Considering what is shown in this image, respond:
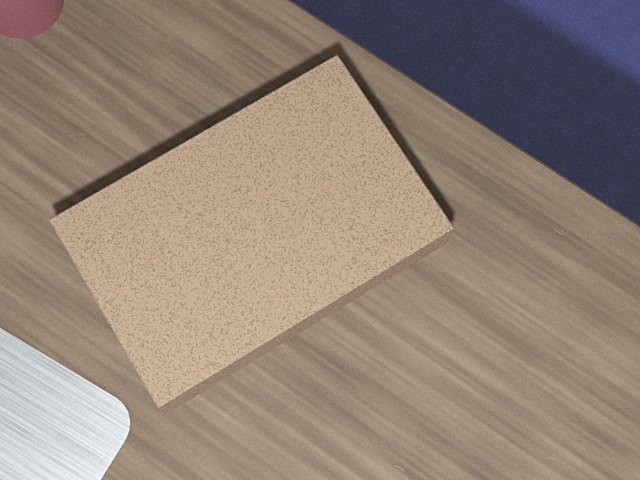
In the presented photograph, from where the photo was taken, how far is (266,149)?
588 millimetres

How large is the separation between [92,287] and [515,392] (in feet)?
0.73

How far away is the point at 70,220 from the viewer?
0.58 m

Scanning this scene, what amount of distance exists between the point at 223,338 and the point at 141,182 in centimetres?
9.2

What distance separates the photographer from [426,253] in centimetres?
59.8

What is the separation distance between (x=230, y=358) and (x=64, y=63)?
19.9 cm

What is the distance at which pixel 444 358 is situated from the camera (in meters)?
0.59

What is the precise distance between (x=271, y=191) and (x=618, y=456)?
0.22 m

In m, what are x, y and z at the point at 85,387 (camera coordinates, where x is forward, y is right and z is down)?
(0.586, -0.121, 0.076)

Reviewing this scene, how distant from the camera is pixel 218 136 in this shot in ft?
1.94

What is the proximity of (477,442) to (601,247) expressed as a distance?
0.12 meters

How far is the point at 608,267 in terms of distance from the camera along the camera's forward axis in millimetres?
603

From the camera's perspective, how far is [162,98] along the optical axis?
628 millimetres

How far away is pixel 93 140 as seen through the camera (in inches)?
24.46

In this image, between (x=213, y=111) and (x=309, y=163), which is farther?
(x=213, y=111)

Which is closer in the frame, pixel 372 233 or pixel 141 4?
pixel 372 233

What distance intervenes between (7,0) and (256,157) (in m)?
0.15

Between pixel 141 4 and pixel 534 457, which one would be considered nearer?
pixel 534 457

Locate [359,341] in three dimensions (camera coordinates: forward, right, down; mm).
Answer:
(593, 21, 53)

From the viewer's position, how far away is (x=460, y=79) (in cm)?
131.7

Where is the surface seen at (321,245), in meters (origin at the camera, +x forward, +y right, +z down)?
(0.575, 0.001, 0.003)
